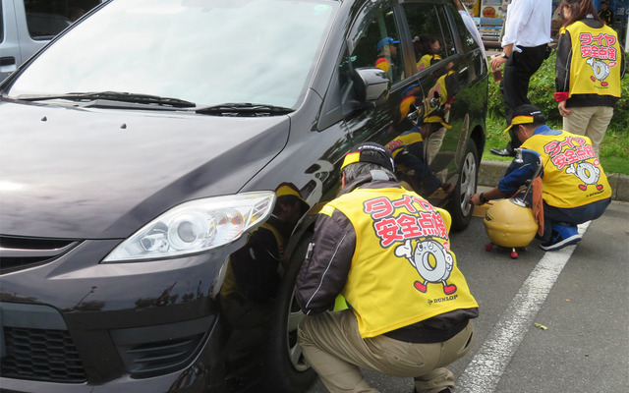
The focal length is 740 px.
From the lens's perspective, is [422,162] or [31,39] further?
[31,39]

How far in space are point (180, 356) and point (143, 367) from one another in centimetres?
12

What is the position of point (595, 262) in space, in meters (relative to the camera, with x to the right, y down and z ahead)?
(1.95, 0.46, 5.13)

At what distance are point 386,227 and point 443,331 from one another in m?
0.46

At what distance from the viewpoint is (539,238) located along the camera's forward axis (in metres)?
5.38

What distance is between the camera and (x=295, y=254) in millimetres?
2904

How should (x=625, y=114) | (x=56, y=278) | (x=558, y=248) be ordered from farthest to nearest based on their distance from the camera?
(x=625, y=114) → (x=558, y=248) → (x=56, y=278)

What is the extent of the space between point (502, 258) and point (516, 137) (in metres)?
1.10

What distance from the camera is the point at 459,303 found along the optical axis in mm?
2791

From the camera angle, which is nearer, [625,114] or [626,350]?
[626,350]

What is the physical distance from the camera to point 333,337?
2.87m

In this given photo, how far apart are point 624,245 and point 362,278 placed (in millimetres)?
3557

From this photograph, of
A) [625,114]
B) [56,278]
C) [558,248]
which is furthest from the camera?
[625,114]

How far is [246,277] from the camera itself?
2.61 meters

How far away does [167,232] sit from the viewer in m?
2.49

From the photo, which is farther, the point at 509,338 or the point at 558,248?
the point at 558,248

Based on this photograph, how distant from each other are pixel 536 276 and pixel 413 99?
1539 mm

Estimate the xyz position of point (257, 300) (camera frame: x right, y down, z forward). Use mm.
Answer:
(-208, 376, 2678)

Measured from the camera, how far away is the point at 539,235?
5297 millimetres

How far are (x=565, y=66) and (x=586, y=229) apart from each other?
4.71ft

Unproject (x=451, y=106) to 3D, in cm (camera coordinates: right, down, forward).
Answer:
(90, -59, 486)

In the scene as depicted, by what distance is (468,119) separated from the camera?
5.31 m

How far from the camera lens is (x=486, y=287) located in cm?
463
